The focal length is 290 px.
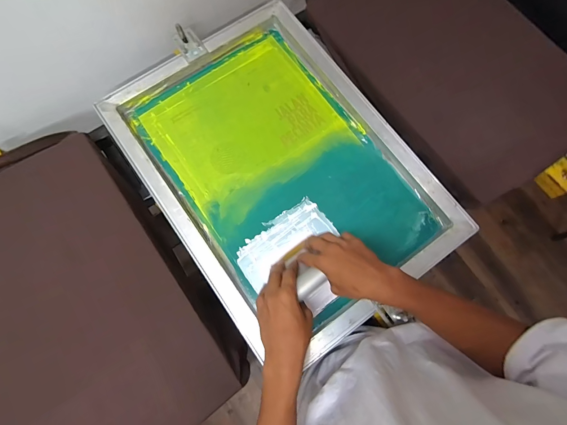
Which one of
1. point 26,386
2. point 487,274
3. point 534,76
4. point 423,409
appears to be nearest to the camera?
point 423,409

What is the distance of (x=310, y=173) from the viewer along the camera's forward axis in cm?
59.1

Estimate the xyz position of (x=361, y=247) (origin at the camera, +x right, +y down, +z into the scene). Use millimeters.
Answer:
(114, 50, 408)

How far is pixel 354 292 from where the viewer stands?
1.233 feet

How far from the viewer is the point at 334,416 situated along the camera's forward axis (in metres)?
0.363

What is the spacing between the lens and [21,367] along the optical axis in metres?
0.520

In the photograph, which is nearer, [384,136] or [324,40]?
[384,136]

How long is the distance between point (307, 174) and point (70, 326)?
0.499 metres

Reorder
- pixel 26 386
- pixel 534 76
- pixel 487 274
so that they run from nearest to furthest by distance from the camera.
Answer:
pixel 26 386
pixel 534 76
pixel 487 274

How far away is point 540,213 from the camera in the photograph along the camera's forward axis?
4.578 ft

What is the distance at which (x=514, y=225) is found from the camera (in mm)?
1372

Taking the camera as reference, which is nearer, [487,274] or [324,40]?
[324,40]

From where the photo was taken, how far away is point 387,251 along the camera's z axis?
546 mm

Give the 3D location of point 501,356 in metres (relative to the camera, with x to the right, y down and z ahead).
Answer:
(0.273, 0.180, 0.333)

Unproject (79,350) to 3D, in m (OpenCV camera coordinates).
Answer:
(-0.345, 0.237, 0.514)

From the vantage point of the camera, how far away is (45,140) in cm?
72.6

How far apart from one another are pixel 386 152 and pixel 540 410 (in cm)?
46.8

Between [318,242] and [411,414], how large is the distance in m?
0.244

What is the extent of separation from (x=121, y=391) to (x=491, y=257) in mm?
1571

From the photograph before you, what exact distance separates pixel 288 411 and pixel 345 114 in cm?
54.8

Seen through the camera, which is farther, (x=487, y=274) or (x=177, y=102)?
(x=487, y=274)

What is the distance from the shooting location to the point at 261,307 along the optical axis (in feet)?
1.375

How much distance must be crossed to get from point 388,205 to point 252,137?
314 mm
